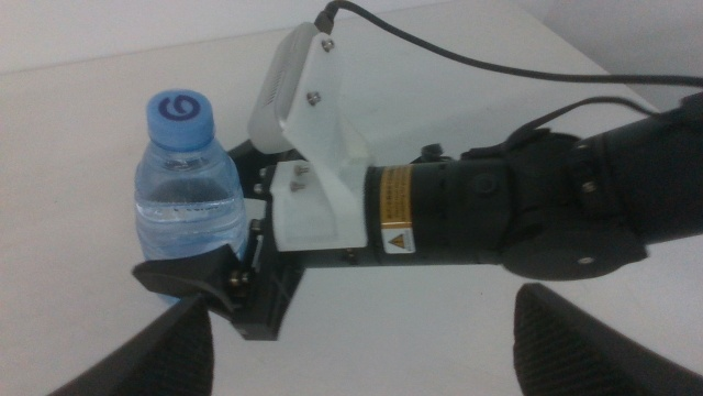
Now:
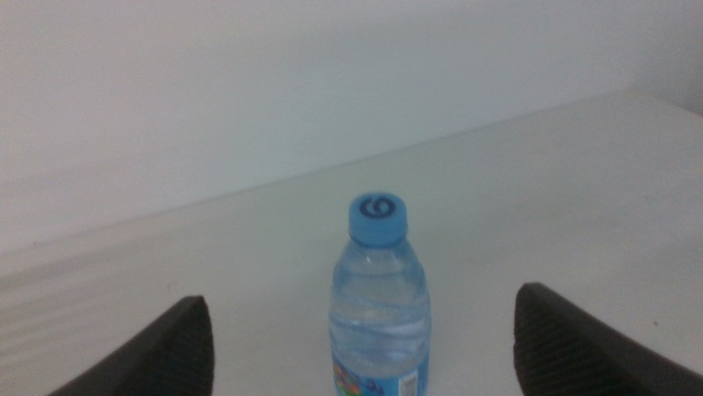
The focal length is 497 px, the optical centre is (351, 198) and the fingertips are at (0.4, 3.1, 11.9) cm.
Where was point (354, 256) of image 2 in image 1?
[157, 160]
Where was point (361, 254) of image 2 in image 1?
[166, 158]
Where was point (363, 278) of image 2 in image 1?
[169, 181]
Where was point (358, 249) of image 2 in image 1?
[161, 152]
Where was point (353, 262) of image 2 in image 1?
[156, 166]
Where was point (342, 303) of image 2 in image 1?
[148, 206]
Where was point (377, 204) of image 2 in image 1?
[178, 103]
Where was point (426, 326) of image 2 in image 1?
[241, 215]
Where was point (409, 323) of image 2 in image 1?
[222, 216]
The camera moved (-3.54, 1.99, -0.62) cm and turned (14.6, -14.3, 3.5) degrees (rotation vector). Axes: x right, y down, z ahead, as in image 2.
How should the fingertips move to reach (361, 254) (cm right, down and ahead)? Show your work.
In image 1: (166, 158)
Lens distortion: small
Corrected for the turn = (166, 158) rotated by (-14.6, 14.3, -3.5) degrees = (298, 292)
Disparity in x = 298 - 361 = -63 px
Pixels from centre = 298 - 351 = -53 px
Depth = (focal length × move right - pixels from centre × move ahead) / disparity = (497 × (-3.54) - (-53) × (-0.62)) / (-63) = (-1759.38 - 32.86) / (-63) = -1792.24 / (-63) = 28.4 cm
Right of the camera = (x - centre x) × depth / focal length = (361 - 351) × 28.4 / 497 = 0.6 cm
Down from the camera = (y - centre y) × depth / focal length = (254 - 198) × 28.4 / 497 = 3.2 cm
From the fingertips = (right, down, depth) - fingertips = (0.6, 3.2, 28.4) - (0.4, 3.1, 11.9) = (0.2, 0.1, 16.5) cm
Is that point where the fingertips would close? no
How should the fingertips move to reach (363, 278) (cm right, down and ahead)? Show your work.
In image 1: (169, 181)
Lens distortion: small
Corrected for the turn = (169, 181) rotated by (-14.6, 14.3, -3.5) degrees = (301, 315)
Disparity in x = 301 - 363 = -62 px
Pixels from centre = 301 - 351 = -50 px
Depth = (focal length × move right - pixels from centre × move ahead) / disparity = (497 × (-3.54) - (-50) × (-0.62)) / (-62) = (-1759.38 - 31) / (-62) = -1790.38 / (-62) = 28.9 cm
Right of the camera = (x - centre x) × depth / focal length = (363 - 351) × 28.9 / 497 = 0.7 cm
Down from the camera = (y - centre y) × depth / focal length = (278 - 198) × 28.9 / 497 = 4.7 cm
From the fingertips = (right, down, depth) - fingertips = (0.7, 4.7, 28.9) - (0.4, 3.1, 11.9) = (0.3, 1.6, 17.0) cm
Is that point where the fingertips would close? no
